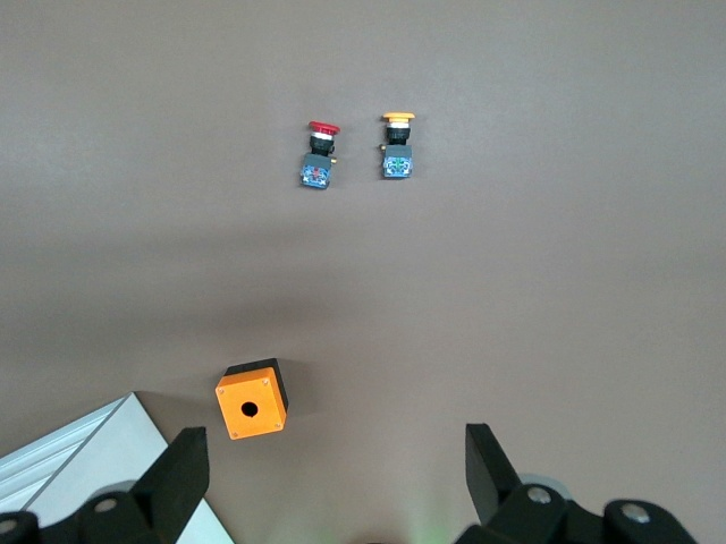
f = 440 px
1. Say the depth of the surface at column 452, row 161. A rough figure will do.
I'd estimate 0.57 m.
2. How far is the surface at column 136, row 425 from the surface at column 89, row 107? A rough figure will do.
Around 0.42 m, point to point.
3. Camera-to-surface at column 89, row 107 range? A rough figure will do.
Roughly 0.53 m.
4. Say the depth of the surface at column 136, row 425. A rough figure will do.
Maybe 0.59 m.
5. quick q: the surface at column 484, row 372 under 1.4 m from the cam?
yes
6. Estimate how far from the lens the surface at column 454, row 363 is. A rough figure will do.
The depth is 0.63 m.
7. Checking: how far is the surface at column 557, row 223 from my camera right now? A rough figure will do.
Estimated at 0.59 m.
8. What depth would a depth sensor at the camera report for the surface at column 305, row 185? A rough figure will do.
Roughly 0.57 m from the viewpoint.
